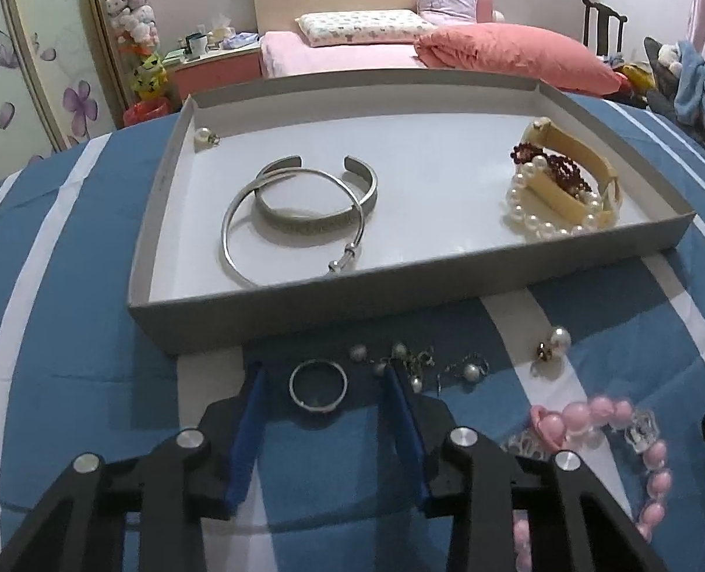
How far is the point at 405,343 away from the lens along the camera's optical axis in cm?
13.7

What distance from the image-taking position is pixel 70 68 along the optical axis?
98.6 centimetres

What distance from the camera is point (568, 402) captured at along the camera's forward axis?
12.0cm

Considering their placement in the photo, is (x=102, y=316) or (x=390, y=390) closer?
(x=390, y=390)

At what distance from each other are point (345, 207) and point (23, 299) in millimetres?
202

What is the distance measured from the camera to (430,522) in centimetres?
9.5

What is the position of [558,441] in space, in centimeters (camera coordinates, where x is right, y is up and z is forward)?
(7.5, -5.5, 10.4)

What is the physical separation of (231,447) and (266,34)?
2069 mm

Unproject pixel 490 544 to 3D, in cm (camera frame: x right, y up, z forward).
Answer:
(2.5, -4.4, 4.6)

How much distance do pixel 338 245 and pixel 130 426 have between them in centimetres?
12.1

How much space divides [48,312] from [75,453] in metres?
0.087

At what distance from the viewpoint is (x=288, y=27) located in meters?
1.559

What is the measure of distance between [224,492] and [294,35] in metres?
2.001

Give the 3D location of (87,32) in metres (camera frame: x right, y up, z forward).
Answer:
(-1.312, 1.300, 1.075)

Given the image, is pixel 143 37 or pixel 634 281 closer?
pixel 634 281

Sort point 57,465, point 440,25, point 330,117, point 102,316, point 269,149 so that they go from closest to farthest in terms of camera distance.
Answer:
point 57,465, point 102,316, point 269,149, point 330,117, point 440,25

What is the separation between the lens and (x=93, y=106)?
4.097 feet

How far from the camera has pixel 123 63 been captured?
1.362m

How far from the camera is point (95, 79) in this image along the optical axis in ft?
4.104

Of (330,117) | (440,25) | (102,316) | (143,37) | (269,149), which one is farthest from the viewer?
(440,25)

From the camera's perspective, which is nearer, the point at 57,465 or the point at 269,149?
the point at 57,465

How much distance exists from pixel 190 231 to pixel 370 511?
0.157 metres

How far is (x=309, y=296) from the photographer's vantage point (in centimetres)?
11.8
